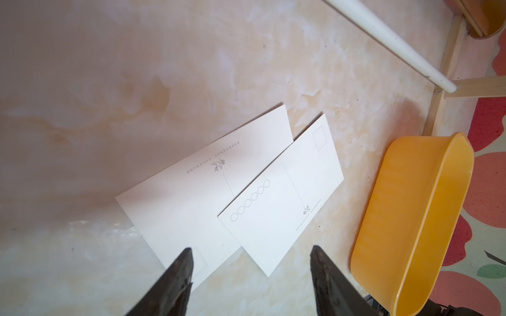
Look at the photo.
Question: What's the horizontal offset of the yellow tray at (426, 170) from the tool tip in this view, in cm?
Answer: It comes to 21.1 centimeters to the right.

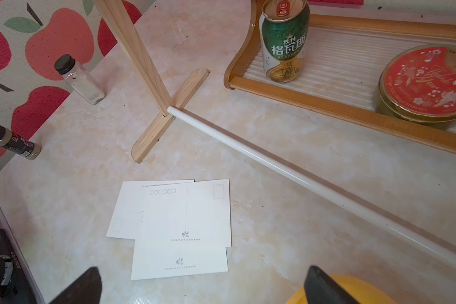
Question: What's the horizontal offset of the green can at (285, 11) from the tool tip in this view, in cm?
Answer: It comes to 10.8 centimeters to the right.

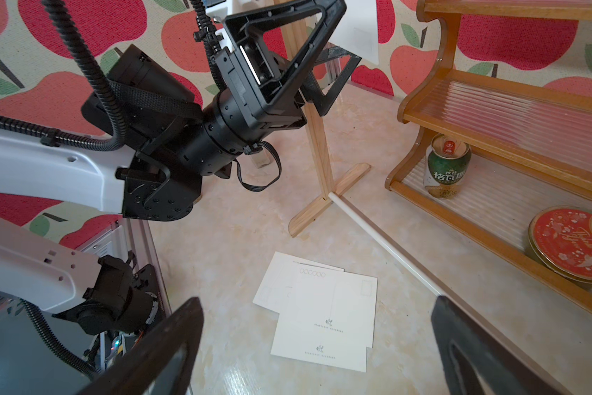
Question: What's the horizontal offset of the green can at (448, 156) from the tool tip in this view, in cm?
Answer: It comes to 20.3 centimeters to the right.

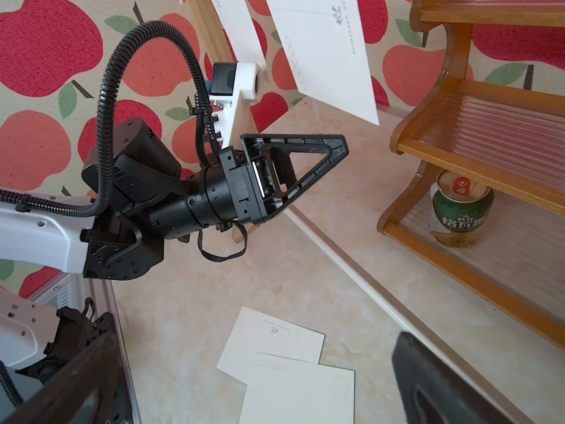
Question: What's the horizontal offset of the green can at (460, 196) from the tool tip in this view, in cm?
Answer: It comes to 24.5 centimeters to the right.

